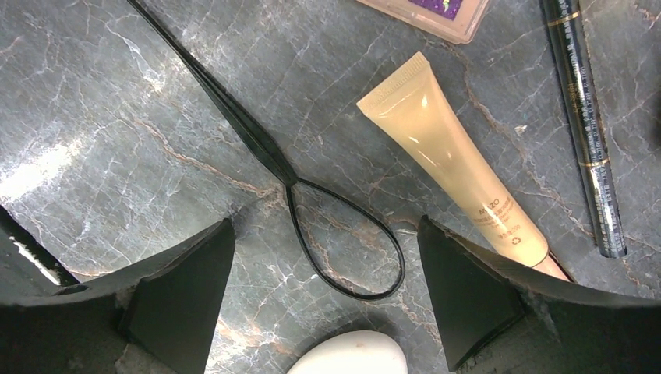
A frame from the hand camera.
**Tell me the distance from the viewpoint to the point at (341, 298). Measure in metres. Digits only.**
0.166

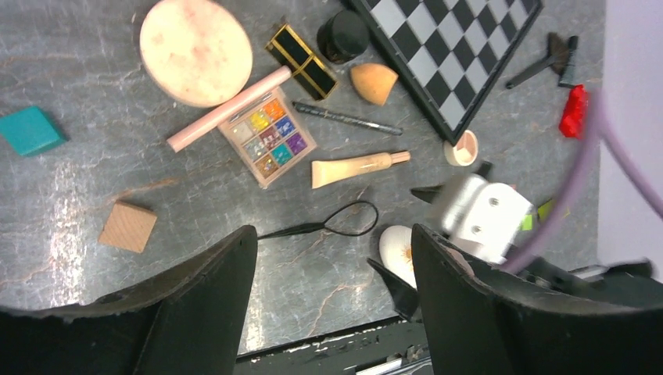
**Tell me the distance from the viewpoint to the point at (148, 33). Measure in metres. Digits only.**
0.261

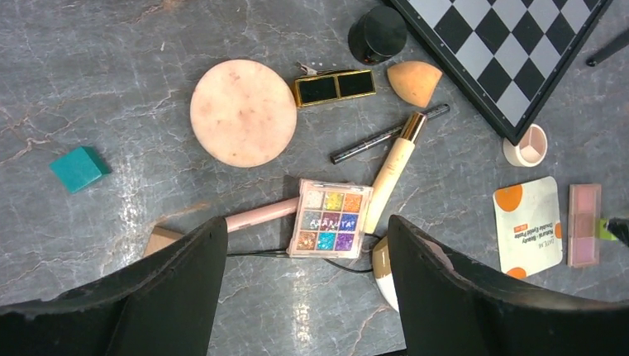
**Tell me the distance from the viewpoint to the point at (142, 215). Measure in metres. Digits only.**
0.286

